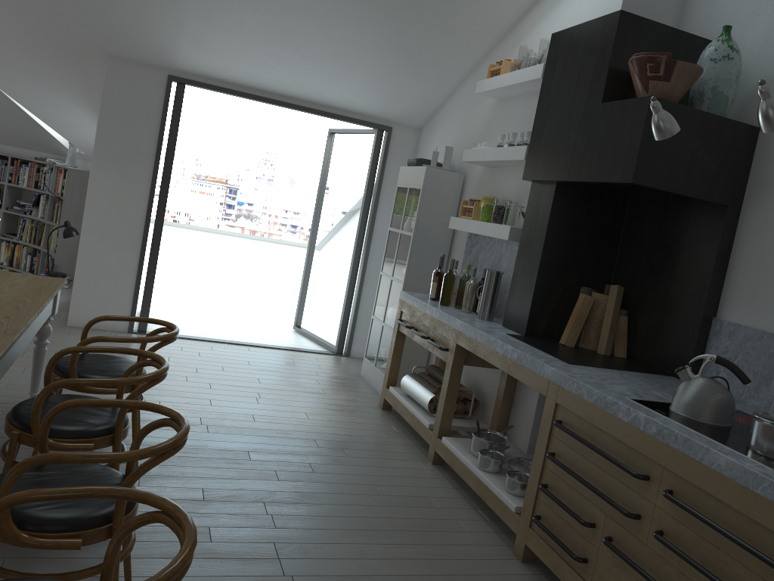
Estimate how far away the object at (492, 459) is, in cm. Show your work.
Endpoints: (477, 459), (504, 459)
Physical span ≈ 15.5 cm
Apparent span = 504 − 477 = 27 px
Focal length ≈ 670 px
Depth = focal length × physical span / apparent span = 670 × 15.5 / 27 = 384.6 cm
